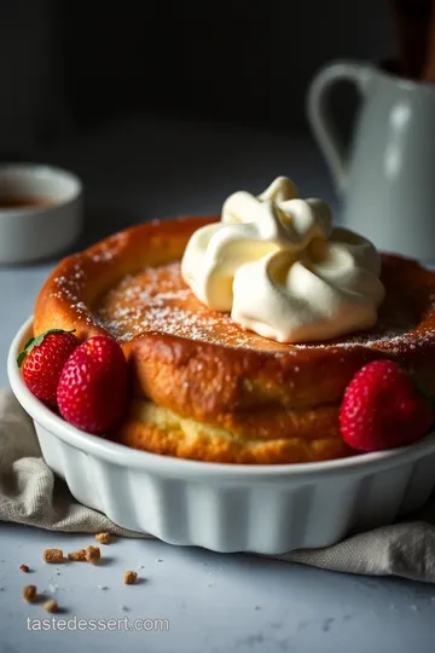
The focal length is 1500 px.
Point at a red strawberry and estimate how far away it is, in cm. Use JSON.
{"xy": [94, 386], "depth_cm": 54.6}
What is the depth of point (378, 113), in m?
0.844
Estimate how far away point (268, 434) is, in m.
0.548
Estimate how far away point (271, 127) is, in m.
1.163
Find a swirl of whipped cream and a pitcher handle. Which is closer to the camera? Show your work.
Swirl of whipped cream: pixel (285, 269), depth ≈ 60.6 cm
Pitcher handle: pixel (325, 116), depth ≈ 91.2 cm
Compare the depths: 60.6 < 91.2
Answer: swirl of whipped cream
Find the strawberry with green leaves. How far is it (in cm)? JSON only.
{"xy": [46, 362], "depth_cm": 56.9}
